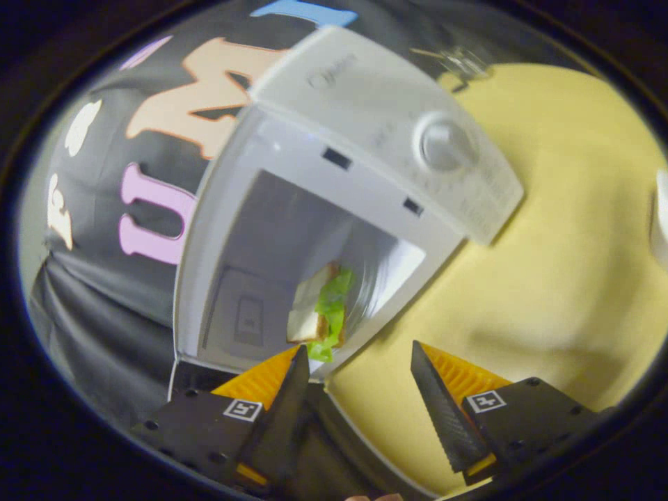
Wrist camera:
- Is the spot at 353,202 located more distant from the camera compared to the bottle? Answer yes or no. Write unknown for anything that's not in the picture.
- unknown
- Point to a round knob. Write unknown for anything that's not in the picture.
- 443,145
